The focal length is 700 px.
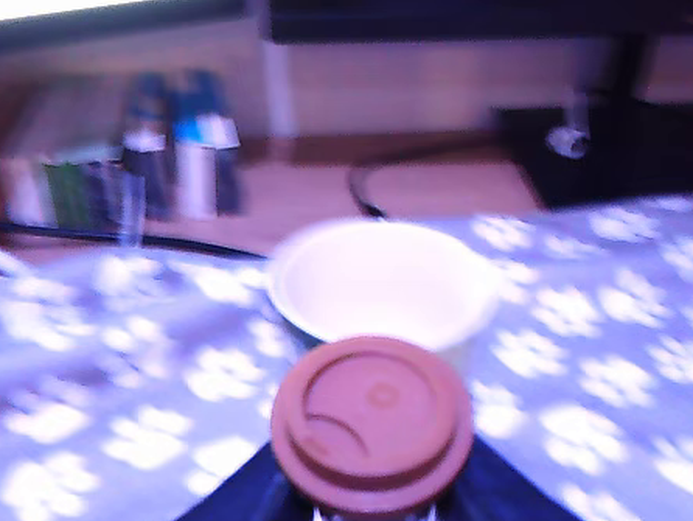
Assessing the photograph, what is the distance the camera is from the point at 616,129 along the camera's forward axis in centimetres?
55.4

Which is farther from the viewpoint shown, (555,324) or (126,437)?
(555,324)

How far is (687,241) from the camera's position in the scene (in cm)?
39.8

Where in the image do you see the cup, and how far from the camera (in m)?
(379, 280), 0.303 m

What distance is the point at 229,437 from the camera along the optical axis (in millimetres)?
298

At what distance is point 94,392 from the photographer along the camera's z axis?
31.3 centimetres

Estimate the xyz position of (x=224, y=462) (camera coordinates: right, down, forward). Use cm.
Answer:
(-5.0, 8.3, 28.6)

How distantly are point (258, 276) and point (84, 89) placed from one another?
0.257 meters

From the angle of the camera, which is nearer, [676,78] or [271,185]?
[271,185]

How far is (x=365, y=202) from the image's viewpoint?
474 mm

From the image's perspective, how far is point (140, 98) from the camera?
497 millimetres

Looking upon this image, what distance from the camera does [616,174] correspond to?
0.493 meters

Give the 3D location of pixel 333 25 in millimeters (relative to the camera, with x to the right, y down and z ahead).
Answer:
(-8, -140, 422)

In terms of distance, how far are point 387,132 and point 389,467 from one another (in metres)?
0.511

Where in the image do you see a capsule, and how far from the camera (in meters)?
(370, 433), 0.099 meters

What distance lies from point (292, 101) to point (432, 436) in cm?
49.8

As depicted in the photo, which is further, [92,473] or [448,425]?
[92,473]

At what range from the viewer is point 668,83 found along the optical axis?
595 mm

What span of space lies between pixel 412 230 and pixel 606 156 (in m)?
0.284

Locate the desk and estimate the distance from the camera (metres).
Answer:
(647, 412), 0.310 metres
